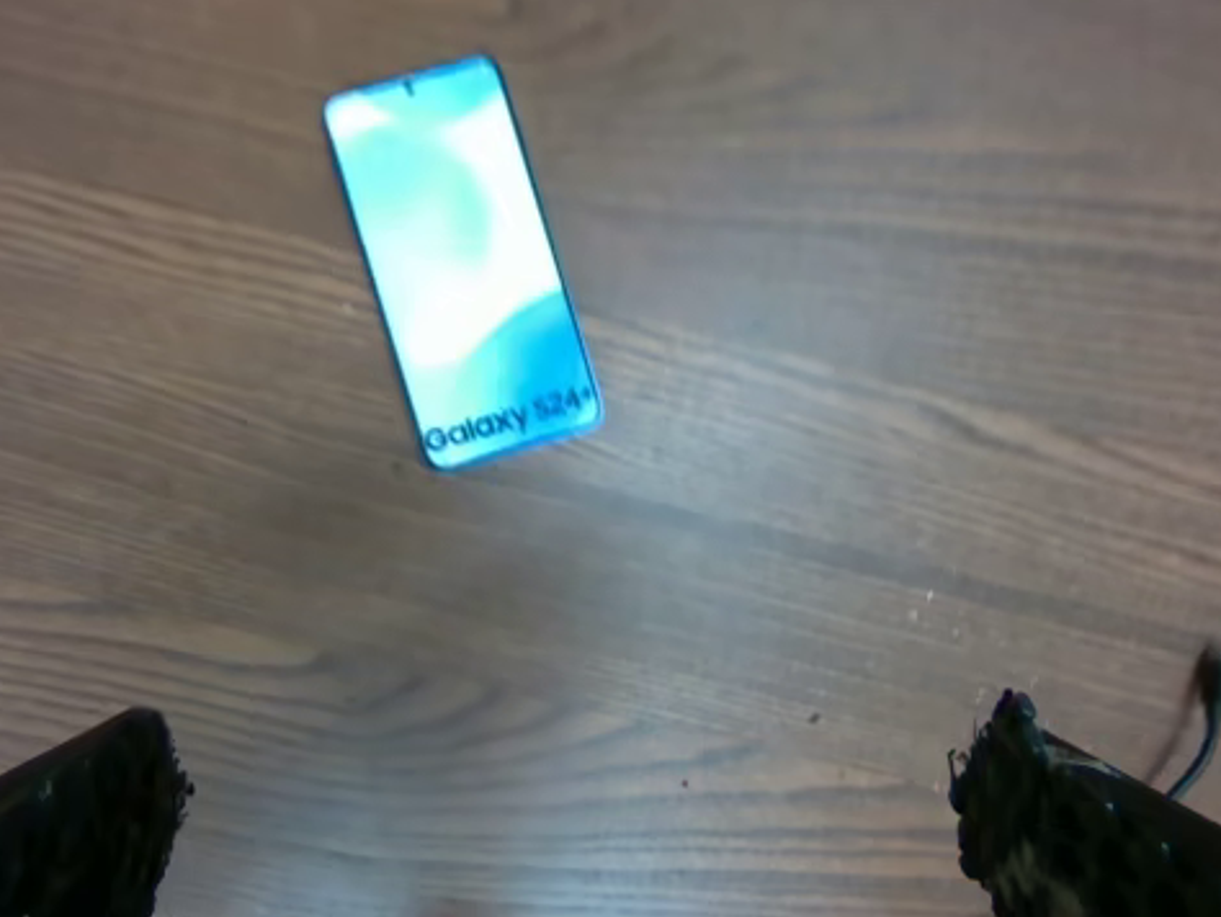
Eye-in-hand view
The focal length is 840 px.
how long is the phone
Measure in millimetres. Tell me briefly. Maybe 156 mm.
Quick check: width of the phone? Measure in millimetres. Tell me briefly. Best guess: 71 mm.
